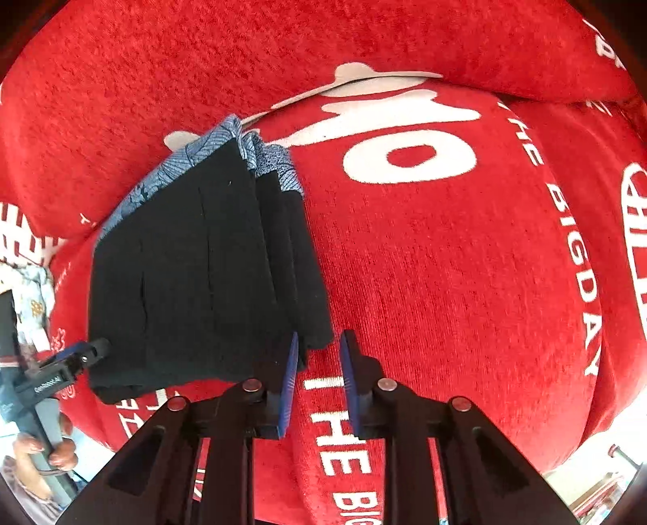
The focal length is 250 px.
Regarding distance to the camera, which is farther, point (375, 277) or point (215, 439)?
point (375, 277)

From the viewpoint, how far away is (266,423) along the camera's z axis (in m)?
0.068

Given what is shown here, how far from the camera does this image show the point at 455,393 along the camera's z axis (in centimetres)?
15.2

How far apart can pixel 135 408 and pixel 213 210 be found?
0.298m

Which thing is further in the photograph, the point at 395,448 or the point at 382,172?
the point at 382,172

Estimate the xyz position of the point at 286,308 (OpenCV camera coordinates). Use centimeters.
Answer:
(-2.0, 2.1, 15.1)

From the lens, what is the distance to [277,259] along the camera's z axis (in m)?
0.160

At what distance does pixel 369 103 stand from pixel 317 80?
0.059 meters

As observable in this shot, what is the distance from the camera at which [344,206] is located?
198mm

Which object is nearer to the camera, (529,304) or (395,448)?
(395,448)

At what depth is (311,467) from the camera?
0.547ft

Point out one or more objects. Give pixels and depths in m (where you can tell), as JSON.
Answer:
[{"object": "light patterned cloth", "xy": [33, 299]}, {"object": "pants", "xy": [189, 282], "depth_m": 0.168}, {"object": "blue garment", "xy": [181, 162], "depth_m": 0.169}]

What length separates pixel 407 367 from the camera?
16.4cm

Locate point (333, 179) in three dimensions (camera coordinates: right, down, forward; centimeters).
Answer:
(1.4, -8.2, 20.6)

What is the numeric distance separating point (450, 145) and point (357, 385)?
21.7 centimetres

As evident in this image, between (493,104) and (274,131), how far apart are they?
261 millimetres

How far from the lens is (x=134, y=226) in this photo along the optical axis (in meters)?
0.185

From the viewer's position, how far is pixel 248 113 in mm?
219
